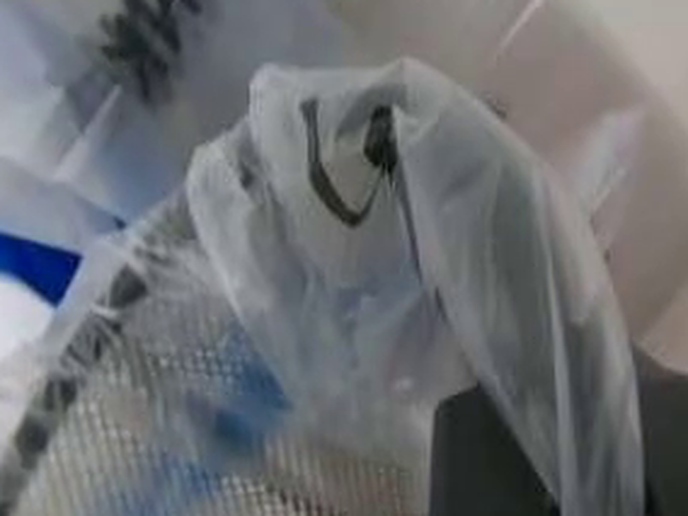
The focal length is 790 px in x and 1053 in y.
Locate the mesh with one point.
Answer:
(102, 490)

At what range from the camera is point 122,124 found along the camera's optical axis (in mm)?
402

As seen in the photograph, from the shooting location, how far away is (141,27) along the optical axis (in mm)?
399

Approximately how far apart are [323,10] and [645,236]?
0.572ft

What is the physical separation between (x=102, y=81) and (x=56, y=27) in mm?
26

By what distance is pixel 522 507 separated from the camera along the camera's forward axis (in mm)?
101

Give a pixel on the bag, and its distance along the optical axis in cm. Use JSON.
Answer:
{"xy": [478, 262], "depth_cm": 12.1}

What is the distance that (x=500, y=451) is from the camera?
4.34 inches

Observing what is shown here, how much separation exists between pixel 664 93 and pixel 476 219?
0.296 metres

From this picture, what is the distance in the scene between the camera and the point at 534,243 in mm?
117

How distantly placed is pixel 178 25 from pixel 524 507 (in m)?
0.328

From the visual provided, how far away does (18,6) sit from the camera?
397mm

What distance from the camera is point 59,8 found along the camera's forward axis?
0.401 meters

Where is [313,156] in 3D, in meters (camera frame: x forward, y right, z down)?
(0.148, -0.005, -0.014)

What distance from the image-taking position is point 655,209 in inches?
14.59

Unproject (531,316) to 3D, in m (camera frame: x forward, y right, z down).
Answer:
(0.114, 0.028, 0.006)
